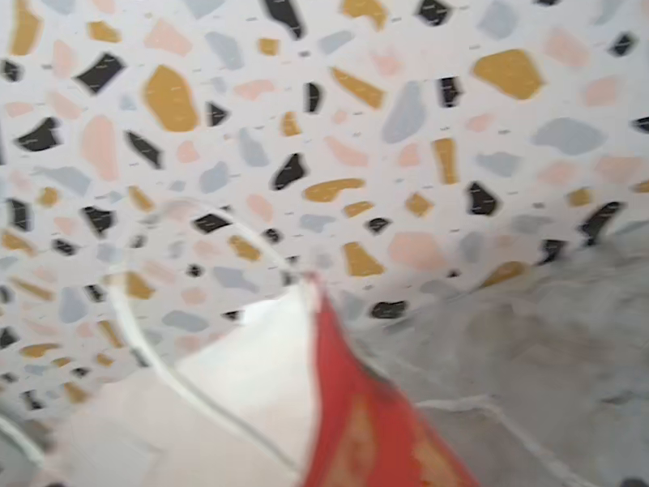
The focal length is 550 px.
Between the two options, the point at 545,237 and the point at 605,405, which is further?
the point at 545,237

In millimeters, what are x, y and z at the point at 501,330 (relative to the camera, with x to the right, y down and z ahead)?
(171, 76, 525)

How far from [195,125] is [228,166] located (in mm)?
52

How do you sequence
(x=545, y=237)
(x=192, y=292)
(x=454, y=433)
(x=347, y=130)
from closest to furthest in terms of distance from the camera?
1. (x=454, y=433)
2. (x=347, y=130)
3. (x=545, y=237)
4. (x=192, y=292)

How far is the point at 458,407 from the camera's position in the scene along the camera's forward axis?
1.632ft

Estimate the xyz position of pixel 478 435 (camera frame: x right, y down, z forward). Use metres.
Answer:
(0.131, 0.149, 0.467)

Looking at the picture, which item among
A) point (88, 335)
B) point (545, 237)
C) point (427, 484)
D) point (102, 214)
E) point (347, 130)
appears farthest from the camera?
point (88, 335)

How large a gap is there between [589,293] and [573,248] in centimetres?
8.2

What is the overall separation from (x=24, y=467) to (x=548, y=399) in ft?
2.662

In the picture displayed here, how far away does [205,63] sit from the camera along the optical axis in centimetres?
50.3

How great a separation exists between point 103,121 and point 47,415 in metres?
0.524

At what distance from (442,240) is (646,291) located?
198 mm

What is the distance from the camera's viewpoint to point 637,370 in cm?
41.8

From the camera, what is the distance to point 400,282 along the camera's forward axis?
62.6 centimetres

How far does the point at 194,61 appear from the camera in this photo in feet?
1.651

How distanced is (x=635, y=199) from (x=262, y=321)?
39.4 cm

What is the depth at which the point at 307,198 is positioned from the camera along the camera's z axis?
22.67 inches

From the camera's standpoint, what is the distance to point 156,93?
1.735 feet

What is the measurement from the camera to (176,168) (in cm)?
57.8

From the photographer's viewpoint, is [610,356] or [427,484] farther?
[610,356]

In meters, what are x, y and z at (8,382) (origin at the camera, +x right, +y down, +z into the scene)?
(-0.466, 0.187, 0.841)

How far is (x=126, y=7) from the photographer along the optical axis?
481 millimetres

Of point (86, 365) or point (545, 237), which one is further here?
point (86, 365)
